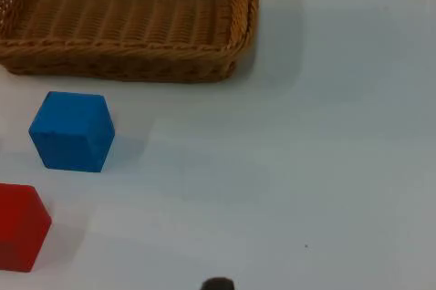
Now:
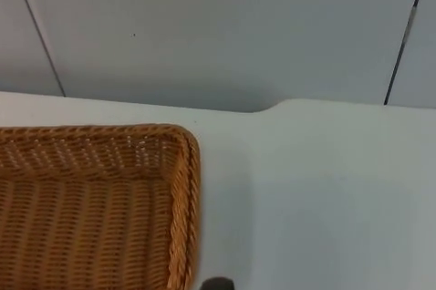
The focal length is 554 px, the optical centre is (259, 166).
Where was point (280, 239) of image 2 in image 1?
[328, 46]
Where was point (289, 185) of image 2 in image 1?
[338, 11]
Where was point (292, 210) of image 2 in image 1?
[340, 27]
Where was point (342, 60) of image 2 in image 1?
out of view
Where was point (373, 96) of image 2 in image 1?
out of view
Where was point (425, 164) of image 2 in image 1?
out of view
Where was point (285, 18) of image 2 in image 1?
out of view
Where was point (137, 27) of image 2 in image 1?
out of view
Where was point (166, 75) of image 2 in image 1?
out of view
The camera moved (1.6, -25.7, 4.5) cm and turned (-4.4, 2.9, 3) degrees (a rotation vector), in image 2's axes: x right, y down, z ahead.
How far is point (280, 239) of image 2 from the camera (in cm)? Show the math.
In image 1: (328, 46)
Lens distortion: small
With the camera's turn undone = (328, 46) rotated by (4.4, -2.9, -3) degrees = (293, -1)
Shift in y = -1 - 239 = -240 px
Pixels from centre = -1 - 166 = -167 px
Depth = (focal length * move down - pixels from centre * move ahead) / shift = (554 * (-25.7) - (-167) * 4.5) / (-240) = (-14237.8 - (-751.5)) / (-240) = -13486.3 / (-240) = 56.2 cm
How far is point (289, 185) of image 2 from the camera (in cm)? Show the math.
In image 1: (338, 11)
Lens distortion: small
With the camera's turn undone = (338, 11) rotated by (4.4, -2.9, -3) degrees = (302, -38)
Shift in y = -38 - 185 = -223 px
Pixels from centre = -38 - 166 = -204 px
Depth = (focal length * move down - pixels from centre * move ahead) / shift = (554 * (-25.7) - (-204) * 4.5) / (-223) = (-14237.8 - (-918)) / (-223) = -13319.8 / (-223) = 59.7 cm
